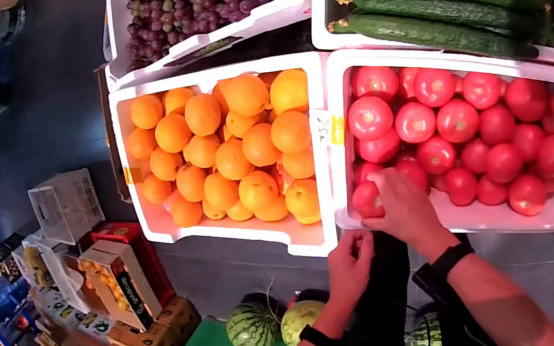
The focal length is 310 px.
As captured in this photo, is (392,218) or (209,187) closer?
(392,218)

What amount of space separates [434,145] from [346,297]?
0.294 meters

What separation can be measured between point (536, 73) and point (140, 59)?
80.9 centimetres

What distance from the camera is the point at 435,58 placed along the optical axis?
0.385 meters

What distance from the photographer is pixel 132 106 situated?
2.041ft

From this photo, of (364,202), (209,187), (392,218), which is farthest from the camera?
(209,187)

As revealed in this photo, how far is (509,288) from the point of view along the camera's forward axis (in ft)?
0.897

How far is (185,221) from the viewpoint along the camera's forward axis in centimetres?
73.8

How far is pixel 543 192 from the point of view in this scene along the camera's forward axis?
0.386 meters

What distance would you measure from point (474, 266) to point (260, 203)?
39.3cm

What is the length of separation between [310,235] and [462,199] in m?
0.309

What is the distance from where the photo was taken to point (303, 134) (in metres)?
0.494

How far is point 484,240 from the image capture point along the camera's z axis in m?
0.920

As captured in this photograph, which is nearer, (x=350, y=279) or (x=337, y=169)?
(x=350, y=279)

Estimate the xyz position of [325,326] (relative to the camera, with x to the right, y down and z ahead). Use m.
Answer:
(0.059, 0.221, 0.412)

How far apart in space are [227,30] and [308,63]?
8.26 inches

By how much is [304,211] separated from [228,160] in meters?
0.172

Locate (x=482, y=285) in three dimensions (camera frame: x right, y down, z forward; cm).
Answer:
(23.4, 13.6, 29.4)

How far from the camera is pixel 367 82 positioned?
0.465m

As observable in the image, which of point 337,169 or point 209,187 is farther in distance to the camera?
point 209,187

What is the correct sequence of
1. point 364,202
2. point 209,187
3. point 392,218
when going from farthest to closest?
point 209,187, point 364,202, point 392,218

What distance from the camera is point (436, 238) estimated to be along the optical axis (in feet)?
1.212

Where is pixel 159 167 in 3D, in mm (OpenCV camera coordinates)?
(-271, -13, 680)
